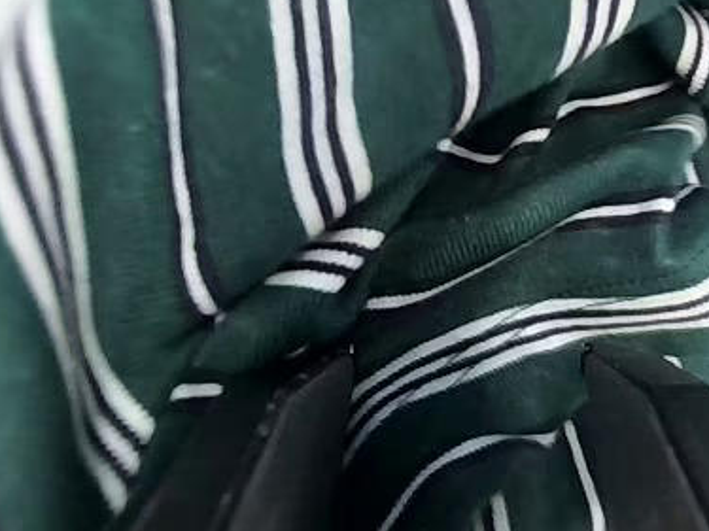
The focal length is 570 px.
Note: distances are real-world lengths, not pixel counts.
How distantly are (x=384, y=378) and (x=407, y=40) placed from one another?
53 millimetres

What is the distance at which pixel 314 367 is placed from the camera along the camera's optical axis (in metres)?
0.080

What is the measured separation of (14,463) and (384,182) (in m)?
0.064

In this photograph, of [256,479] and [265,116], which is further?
[265,116]

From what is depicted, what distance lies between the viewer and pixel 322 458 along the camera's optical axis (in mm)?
78

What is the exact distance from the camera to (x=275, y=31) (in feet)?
0.286

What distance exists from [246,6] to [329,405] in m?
0.055

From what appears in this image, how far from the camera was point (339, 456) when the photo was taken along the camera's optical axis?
0.278 ft

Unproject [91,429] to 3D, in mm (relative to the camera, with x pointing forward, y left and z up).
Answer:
(83, 35, -23)

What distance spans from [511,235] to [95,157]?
0.066 metres

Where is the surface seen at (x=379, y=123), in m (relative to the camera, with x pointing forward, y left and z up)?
(0.087, -0.004, 0.020)

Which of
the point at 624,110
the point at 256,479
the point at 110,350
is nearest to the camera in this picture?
the point at 256,479

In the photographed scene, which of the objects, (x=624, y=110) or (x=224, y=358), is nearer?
(x=224, y=358)

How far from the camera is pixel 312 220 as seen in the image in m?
0.087

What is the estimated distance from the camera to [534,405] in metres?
0.095

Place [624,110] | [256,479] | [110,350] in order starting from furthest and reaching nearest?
[624,110] > [110,350] > [256,479]

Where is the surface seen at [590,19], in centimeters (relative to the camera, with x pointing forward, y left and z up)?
(9.1, -3.7, 3.8)

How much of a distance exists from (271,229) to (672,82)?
99mm

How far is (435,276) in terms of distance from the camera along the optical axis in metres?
0.103

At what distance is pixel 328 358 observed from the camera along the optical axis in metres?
0.084

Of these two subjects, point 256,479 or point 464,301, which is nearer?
point 256,479

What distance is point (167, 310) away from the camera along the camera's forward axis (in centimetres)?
8.5

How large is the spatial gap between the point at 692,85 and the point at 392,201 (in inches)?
3.36
